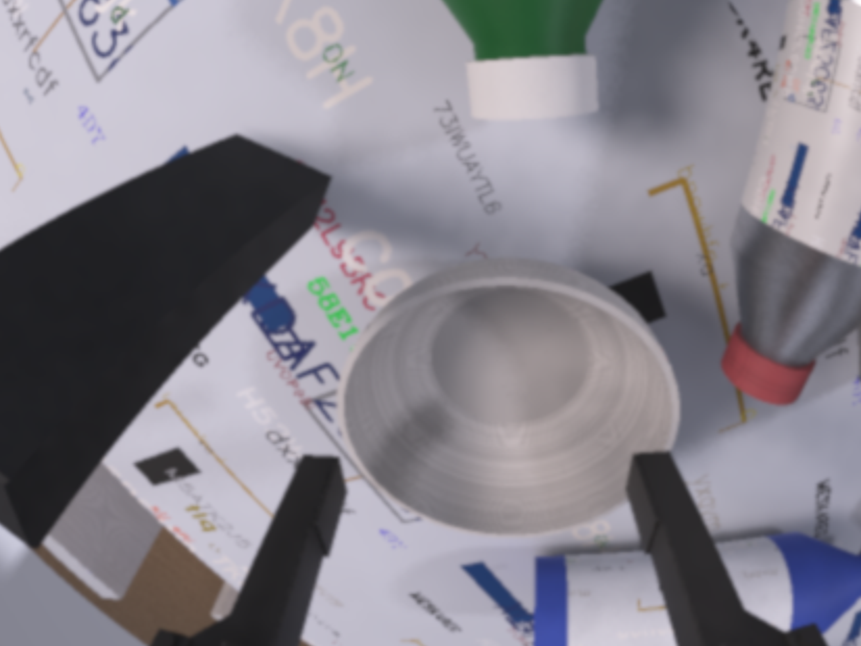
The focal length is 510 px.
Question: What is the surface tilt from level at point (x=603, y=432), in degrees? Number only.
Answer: 50

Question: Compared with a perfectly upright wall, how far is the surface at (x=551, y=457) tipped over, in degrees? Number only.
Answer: 42

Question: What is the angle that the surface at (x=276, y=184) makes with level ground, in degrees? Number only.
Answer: 90

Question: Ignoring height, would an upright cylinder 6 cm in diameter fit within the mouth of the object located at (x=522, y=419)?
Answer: Yes

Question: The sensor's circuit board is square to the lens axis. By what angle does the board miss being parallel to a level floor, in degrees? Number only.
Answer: 32

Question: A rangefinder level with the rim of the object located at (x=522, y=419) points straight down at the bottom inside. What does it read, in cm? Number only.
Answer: 4

